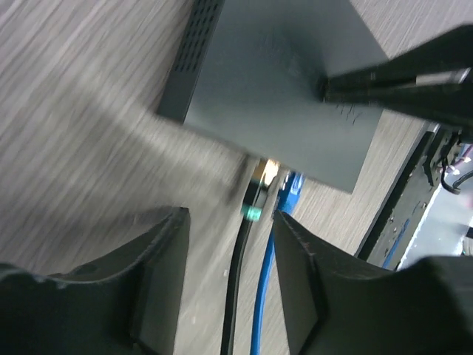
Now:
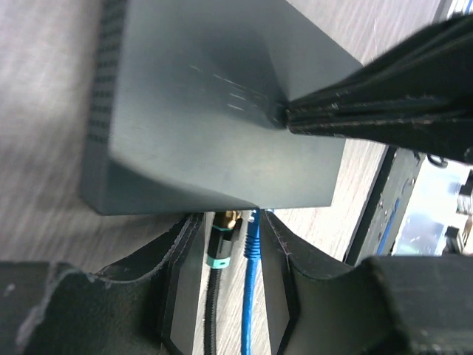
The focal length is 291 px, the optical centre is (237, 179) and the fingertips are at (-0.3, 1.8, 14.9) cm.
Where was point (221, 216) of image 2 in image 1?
[260, 170]
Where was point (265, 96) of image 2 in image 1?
[311, 68]
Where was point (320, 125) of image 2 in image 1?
[356, 93]
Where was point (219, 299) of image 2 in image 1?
[244, 255]
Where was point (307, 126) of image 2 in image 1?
[344, 94]
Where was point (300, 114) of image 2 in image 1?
[339, 84]
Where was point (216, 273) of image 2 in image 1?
[247, 226]
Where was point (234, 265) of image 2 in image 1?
[261, 226]
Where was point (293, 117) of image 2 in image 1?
[332, 88]
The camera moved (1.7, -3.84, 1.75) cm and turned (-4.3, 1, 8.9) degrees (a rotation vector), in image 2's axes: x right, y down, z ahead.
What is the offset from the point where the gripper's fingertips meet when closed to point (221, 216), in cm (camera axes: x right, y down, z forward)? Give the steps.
Same point in image 1: (260, 170)
Lens distortion: small
With the camera's turn undone = (260, 170) rotated by (4.3, -1, -8.9) degrees = (252, 145)
Parallax in y = 145 - 216 = -71 px
Pixels from centre = 145 - 179 = -34 px
Depth = (focal length · move down - pixels from centre · move ahead) / parallax = (291 · (-3.84) - (-34) · 1.75) / (-71) = (-1117.44 - (-59.5)) / (-71) = -1057.94 / (-71) = 14.9 cm
Right of the camera = (x - centre x) · depth / focal length = (221 - 237) · 14.9 / 291 = -0.8 cm
Down from the camera = (y - centre y) · depth / focal length = (216 - 179) · 14.9 / 291 = 1.9 cm
Offset = (right, down, depth) - fingertips = (-0.8, 1.9, 14.9) - (-0.3, 1.8, 14.9) = (-0.5, 0.1, 0.0) cm
Would closing now pinch that exact spot? yes
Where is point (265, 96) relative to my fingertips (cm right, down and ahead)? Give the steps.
Same point in image 1: (311, 68)
Lens distortion: small
With the camera's turn undone = (311, 68) rotated by (4.3, -1, -8.9) degrees = (288, 33)
Parallax in y = 33 - 96 = -63 px
Pixels from centre = 33 - 179 = -146 px
Depth = (focal length · move down - pixels from centre · move ahead) / parallax = (291 · (-3.84) - (-146) · 1.75) / (-63) = (-1117.44 - (-255.5)) / (-63) = -861.94 / (-63) = 13.7 cm
Right of the camera = (x - centre x) · depth / focal length = (265 - 237) · 13.7 / 291 = 1.3 cm
Down from the camera = (y - centre y) · depth / focal length = (96 - 179) · 13.7 / 291 = -3.9 cm
Offset = (right, down, depth) - fingertips = (1.3, -3.9, 13.7) - (-0.3, 1.8, 14.9) = (1.6, -5.7, -1.2) cm
Would closing now pinch that exact spot? no
